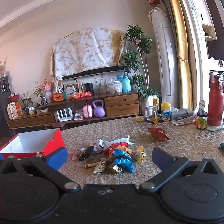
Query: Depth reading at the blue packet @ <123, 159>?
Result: 1.3 ft
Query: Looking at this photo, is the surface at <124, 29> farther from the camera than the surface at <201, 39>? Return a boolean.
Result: true
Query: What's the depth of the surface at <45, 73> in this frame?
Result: 6.8 ft
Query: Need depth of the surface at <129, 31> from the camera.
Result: 5.4 ft
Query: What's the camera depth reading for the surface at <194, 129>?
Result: 1.9 ft
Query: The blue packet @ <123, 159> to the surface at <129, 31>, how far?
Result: 6.0 ft
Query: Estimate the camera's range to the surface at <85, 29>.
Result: 5.8 ft
